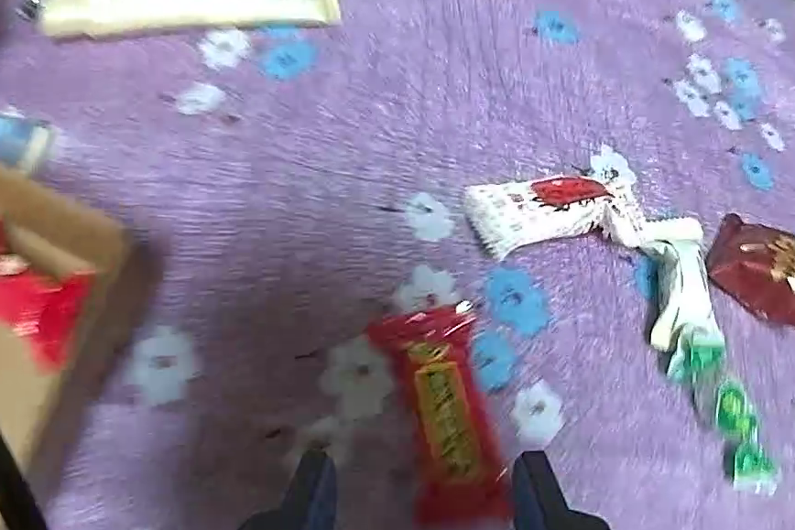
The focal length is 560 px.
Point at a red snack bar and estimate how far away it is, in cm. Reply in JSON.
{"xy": [446, 416], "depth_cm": 15.8}
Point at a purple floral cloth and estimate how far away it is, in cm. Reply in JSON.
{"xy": [334, 111], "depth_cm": 21.0}
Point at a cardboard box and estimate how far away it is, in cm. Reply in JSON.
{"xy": [89, 237], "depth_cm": 13.9}
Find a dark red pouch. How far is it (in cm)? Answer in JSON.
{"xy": [776, 274], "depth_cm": 19.4}
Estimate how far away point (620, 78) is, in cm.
25.2
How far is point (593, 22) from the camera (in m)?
0.264
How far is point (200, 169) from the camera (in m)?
0.190
